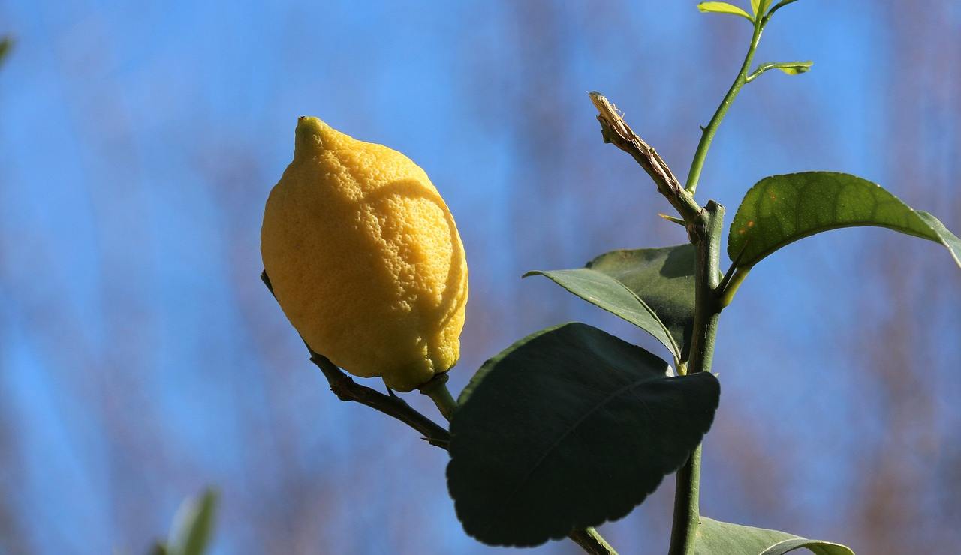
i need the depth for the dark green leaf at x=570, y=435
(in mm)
403 millimetres
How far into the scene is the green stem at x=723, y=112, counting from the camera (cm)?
46.8 centimetres
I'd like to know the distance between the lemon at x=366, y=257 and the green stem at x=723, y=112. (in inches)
5.0 inches
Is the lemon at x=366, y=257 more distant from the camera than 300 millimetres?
Yep
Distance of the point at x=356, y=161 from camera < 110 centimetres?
Yep
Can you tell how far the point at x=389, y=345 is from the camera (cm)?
44.2 centimetres
